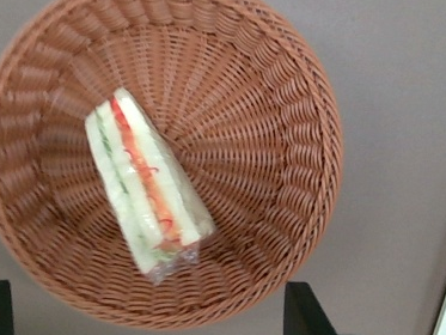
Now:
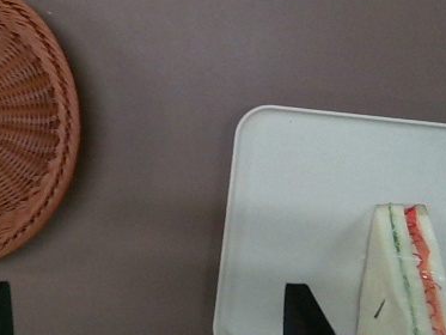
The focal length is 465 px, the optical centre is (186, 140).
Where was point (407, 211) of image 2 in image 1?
out of view
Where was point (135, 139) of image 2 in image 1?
[363, 189]
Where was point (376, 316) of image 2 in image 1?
out of view
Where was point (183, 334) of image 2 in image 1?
out of view
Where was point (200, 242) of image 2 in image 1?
[414, 304]
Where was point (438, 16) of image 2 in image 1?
out of view
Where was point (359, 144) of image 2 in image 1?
out of view
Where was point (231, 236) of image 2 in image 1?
out of view
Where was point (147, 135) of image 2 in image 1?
[377, 187]
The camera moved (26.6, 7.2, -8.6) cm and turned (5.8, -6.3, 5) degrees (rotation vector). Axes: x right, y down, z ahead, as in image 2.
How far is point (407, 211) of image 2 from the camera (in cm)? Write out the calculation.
Same point in image 1: out of view, so can't triangulate
Estimated depth: about 45.4 cm
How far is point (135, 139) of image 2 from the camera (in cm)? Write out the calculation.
Same point in image 1: (363, 189)
Lens distortion: small
Corrected for the turn = (363, 189) rotated by (-5.8, 6.3, -5) degrees = (434, 222)
Shift in x = 434 - 135 = 299 px
Pixels from centre = 434 - 186 = 248 px
Depth = (focal length * move right - pixels from centre * move ahead) / shift = (465 * 26.6 - 248 * (-8.6)) / 299 = (12369 - (-2132.8)) / 299 = 14501.8 / 299 = 48.5 cm
